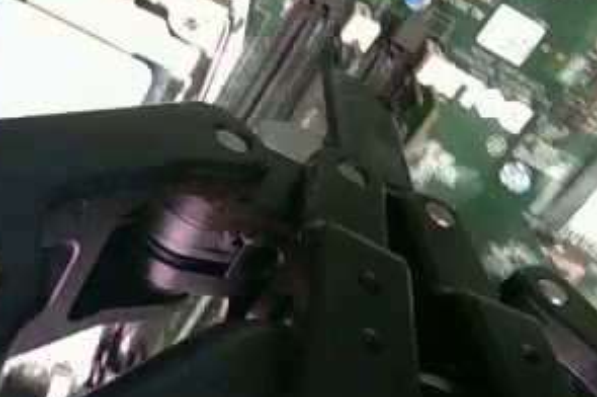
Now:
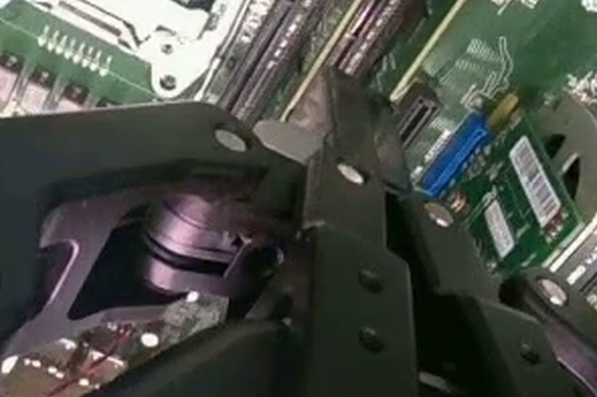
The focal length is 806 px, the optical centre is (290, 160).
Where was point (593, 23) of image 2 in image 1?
[513, 199]
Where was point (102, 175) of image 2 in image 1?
on the gripper
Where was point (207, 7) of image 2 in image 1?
hidden
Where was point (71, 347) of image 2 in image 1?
out of view
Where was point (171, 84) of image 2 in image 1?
hidden
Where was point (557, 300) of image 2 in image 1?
on the gripper
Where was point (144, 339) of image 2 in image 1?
out of view
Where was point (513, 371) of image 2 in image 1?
on the gripper
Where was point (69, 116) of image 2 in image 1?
on the gripper
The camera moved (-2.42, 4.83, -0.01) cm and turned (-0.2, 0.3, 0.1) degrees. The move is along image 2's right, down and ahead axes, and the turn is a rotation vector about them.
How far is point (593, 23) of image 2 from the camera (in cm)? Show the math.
In image 1: (513, 199)
Lens distortion: small
Without the rotation = (513, 199) rotated by (0.2, -0.3, -0.1) degrees = (508, 196)
Parallax in y = 196 - 23 = 173 px
Pixels from centre = 196 - 160 = 36 px
Depth = (focal length * move down - pixels from centre * move ahead) / parallax = (806 * 4.83 - 36 * (-0.01)) / 173 = (3892.98 - (-0.36)) / 173 = 3893.34 / 173 = 22.5 cm
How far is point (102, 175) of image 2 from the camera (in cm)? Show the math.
In image 1: it moves with the camera, so can't triangulate
Depth by eye: about 9.5 cm
